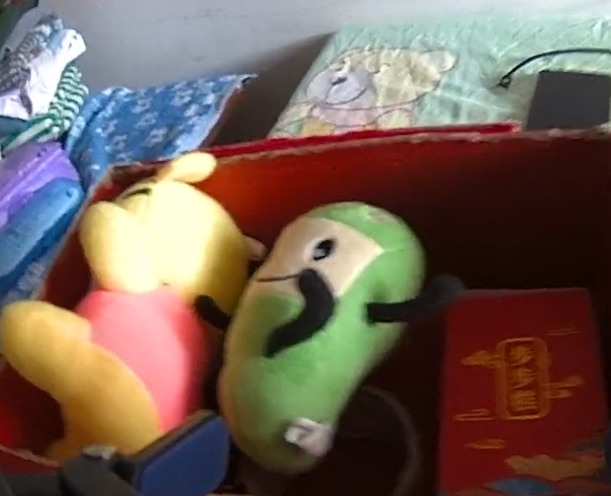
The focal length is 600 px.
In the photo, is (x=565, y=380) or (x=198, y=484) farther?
(x=565, y=380)

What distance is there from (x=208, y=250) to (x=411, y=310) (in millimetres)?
115

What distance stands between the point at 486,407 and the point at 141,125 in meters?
0.566

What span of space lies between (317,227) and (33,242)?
0.382m

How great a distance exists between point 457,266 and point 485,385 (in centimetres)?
8.4

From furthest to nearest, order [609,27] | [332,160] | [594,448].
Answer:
1. [609,27]
2. [332,160]
3. [594,448]

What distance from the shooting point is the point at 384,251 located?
26.5cm

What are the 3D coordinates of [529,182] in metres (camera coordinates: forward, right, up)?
(0.286, 0.111, 0.033)

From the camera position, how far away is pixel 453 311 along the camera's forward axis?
312 mm

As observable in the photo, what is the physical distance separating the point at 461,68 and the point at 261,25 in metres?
0.299

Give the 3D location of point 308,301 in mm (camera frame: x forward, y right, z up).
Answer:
(228, 1, -20)

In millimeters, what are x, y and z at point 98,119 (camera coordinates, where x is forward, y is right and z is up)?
(753, -279, 168)

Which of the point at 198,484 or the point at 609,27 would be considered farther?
the point at 609,27

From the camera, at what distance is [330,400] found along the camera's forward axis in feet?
0.763

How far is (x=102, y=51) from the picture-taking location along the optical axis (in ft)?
2.783

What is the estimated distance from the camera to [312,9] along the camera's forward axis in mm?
709

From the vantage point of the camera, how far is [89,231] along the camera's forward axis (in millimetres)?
267

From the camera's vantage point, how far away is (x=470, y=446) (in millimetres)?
255

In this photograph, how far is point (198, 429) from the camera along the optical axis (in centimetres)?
12.3

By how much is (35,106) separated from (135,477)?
66.9cm

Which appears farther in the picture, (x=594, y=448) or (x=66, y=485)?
(x=594, y=448)

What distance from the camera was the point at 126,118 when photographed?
0.730 meters

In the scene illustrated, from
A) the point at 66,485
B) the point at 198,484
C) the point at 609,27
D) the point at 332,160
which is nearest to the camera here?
the point at 66,485
